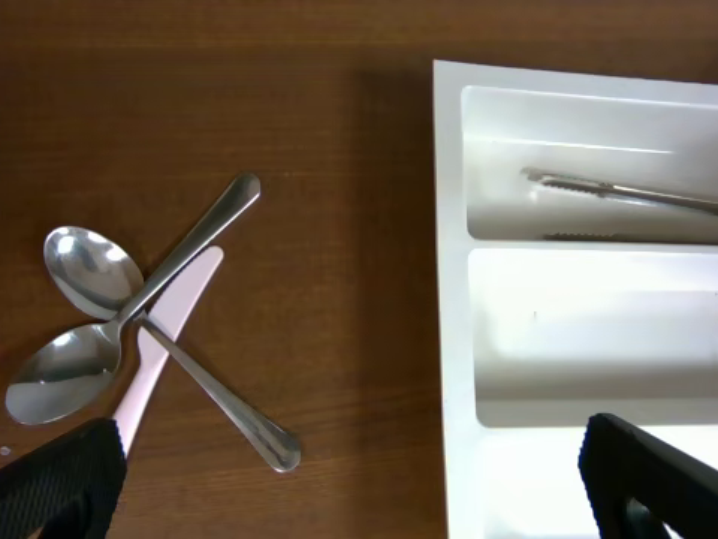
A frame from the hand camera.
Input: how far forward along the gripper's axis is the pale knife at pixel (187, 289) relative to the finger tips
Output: It's 189 millimeters.
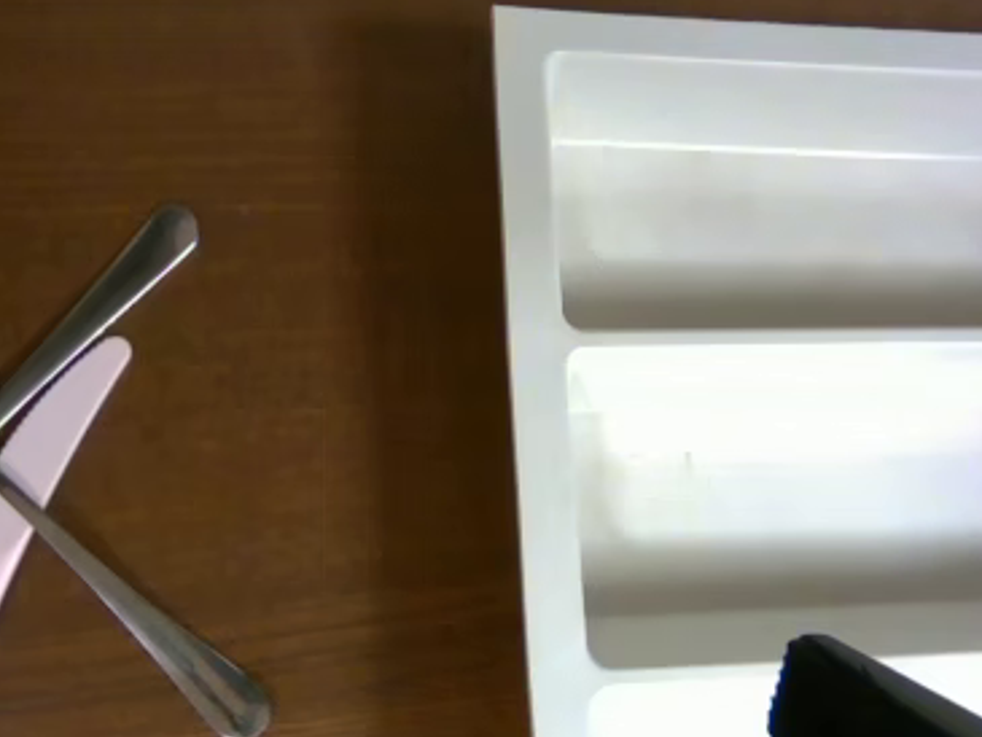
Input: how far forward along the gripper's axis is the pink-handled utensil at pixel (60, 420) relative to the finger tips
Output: It's 187 millimeters.
